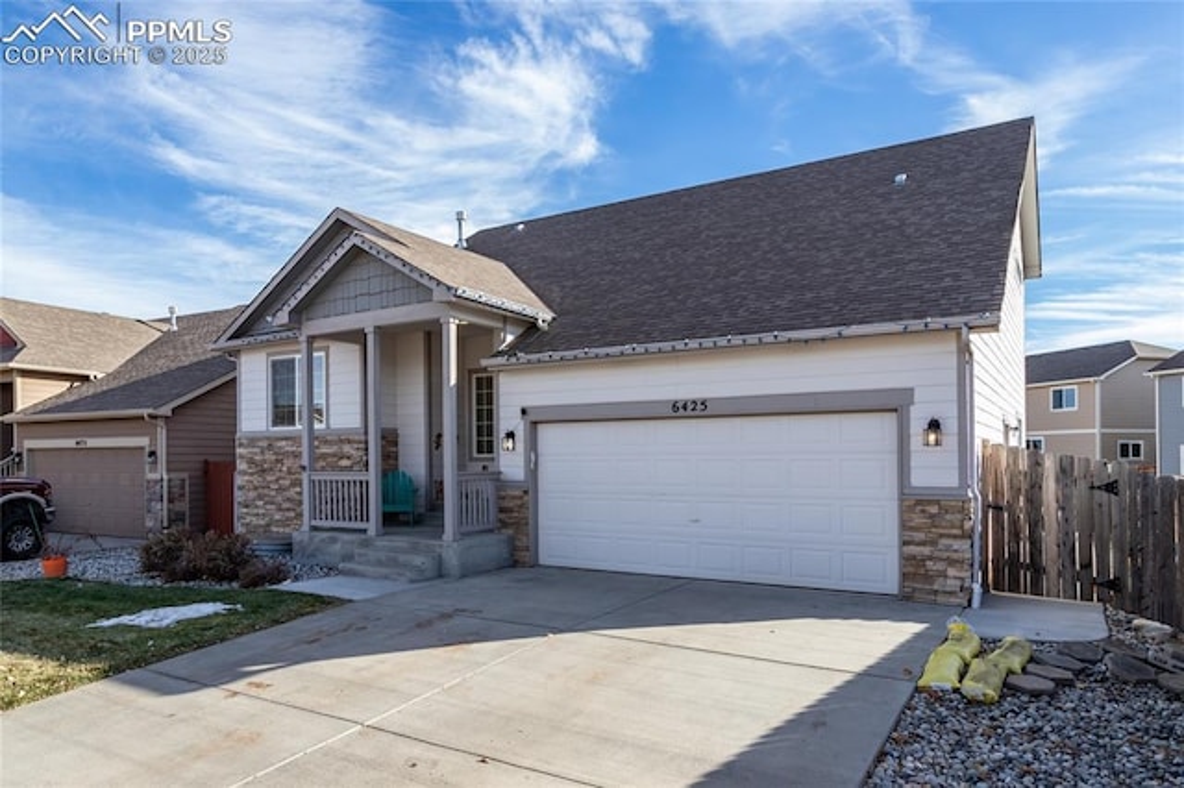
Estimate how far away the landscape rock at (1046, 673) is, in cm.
563.7
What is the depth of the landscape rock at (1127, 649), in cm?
631.2
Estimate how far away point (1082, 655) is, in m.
6.219
